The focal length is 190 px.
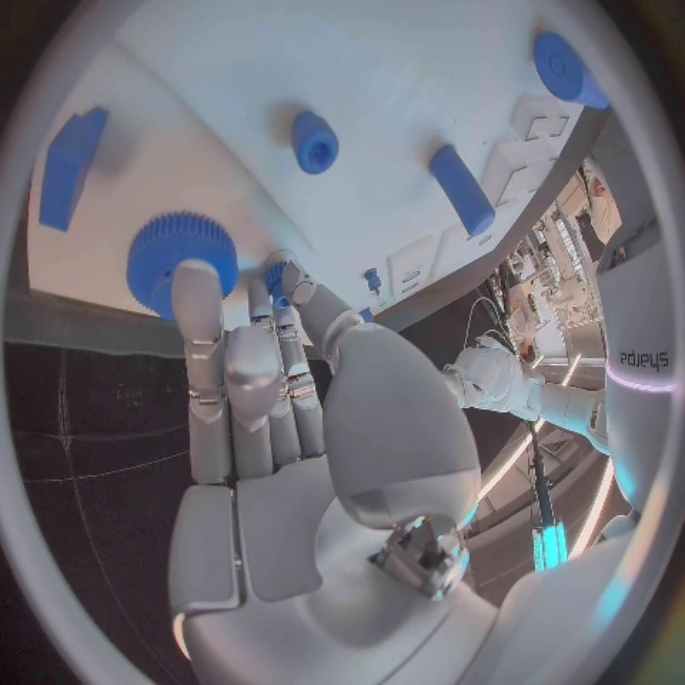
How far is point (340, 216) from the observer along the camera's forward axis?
10.7 cm

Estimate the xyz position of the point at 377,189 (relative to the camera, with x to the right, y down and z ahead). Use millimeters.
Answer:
(24, -70, 96)

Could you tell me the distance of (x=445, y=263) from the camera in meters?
0.240

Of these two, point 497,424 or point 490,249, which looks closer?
point 490,249

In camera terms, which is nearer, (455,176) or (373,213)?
(455,176)

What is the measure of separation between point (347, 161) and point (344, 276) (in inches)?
4.11

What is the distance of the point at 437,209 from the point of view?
13.0 centimetres

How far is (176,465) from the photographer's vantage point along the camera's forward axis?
43.4 cm

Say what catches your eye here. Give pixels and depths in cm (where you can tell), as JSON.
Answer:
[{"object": "board", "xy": [358, 56]}, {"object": "blue gear", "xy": [181, 257]}, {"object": "blue block", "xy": [72, 166]}, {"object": "blue peg", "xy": [463, 189], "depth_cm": 6.9}, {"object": "short blue cylinder", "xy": [316, 143], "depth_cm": 5.1}]

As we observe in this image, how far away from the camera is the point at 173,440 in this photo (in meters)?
0.455

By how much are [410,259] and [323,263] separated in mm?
103

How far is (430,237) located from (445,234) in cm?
2.1

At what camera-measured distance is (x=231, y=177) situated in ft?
0.207

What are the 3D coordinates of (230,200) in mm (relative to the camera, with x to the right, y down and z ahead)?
(-49, -53, 72)

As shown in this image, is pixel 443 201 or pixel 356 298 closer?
pixel 443 201

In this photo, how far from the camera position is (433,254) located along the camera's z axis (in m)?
0.201

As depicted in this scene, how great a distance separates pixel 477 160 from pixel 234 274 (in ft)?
0.549

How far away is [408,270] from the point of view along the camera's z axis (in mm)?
213
